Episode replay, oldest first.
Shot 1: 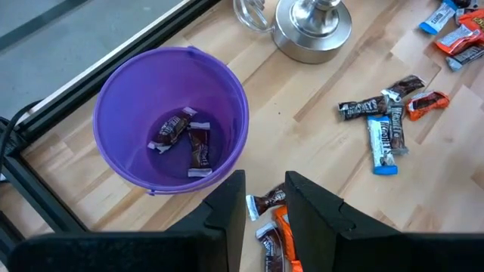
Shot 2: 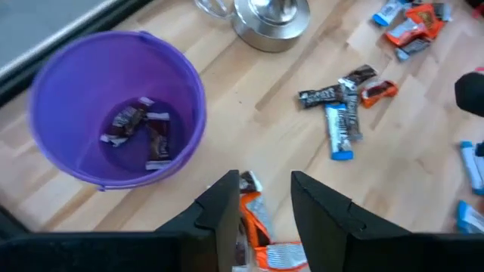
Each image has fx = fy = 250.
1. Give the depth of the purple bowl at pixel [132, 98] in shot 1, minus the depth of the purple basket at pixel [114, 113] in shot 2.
-4.2 centimetres
